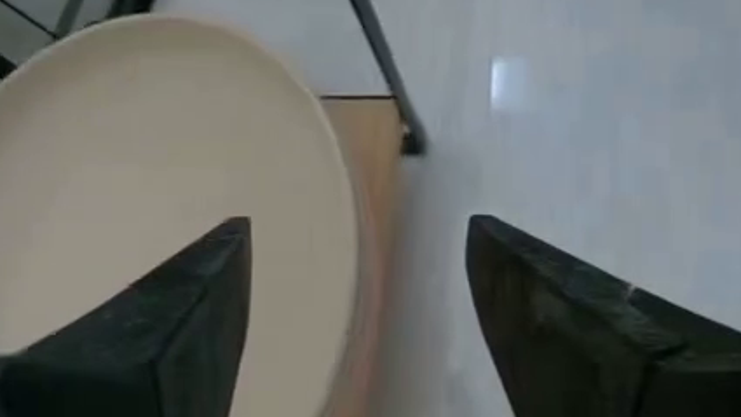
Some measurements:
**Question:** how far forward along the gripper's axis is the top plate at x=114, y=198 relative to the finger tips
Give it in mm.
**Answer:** Looks like 135 mm.

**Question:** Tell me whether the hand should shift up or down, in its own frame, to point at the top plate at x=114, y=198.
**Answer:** Move the gripper down.

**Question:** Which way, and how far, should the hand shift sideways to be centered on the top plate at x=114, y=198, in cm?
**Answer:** Best guess: 9.9 cm left.

